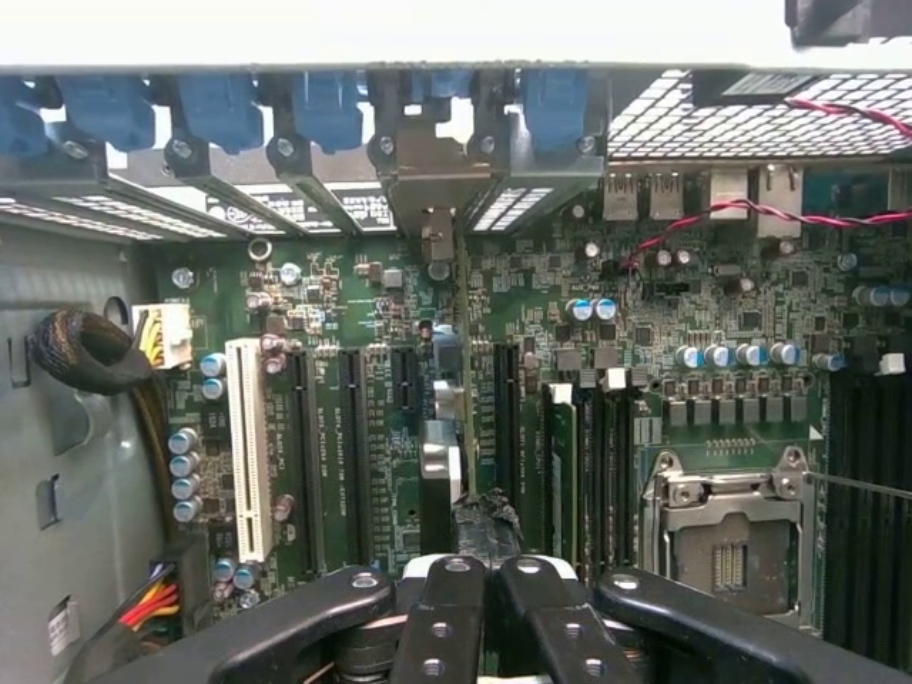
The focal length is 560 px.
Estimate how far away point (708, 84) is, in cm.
9.4
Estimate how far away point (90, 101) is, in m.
0.097
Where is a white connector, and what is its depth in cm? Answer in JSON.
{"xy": [242, 352], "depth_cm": 21.0}
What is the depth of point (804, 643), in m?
0.079
